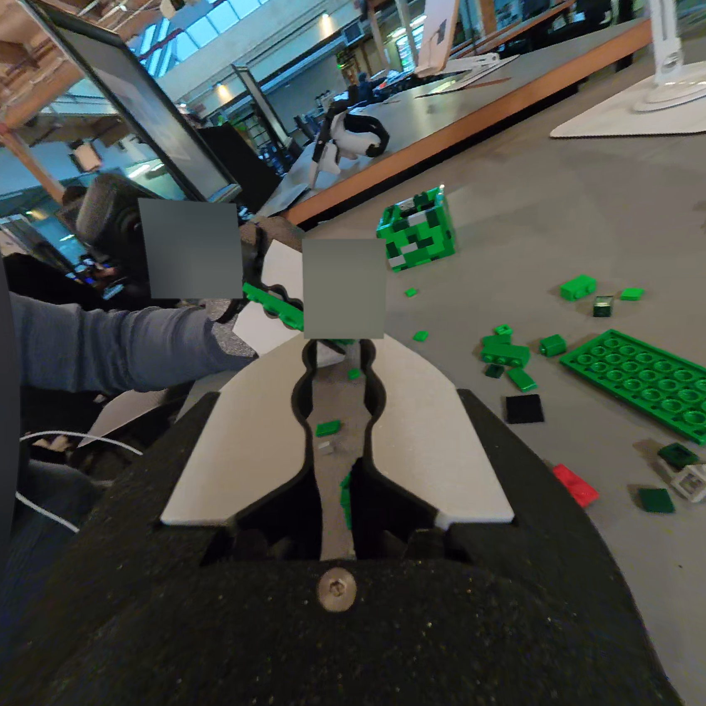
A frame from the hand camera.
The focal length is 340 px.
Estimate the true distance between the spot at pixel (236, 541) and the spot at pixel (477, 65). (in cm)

About 127 centimeters.

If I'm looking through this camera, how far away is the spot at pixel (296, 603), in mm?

About 47 millimeters.

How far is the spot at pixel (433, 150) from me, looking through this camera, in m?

About 0.60 meters.

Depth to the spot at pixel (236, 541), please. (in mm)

About 58 millimeters.

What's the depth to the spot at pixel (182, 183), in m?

About 0.52 meters.

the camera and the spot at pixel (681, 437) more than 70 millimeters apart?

Yes.

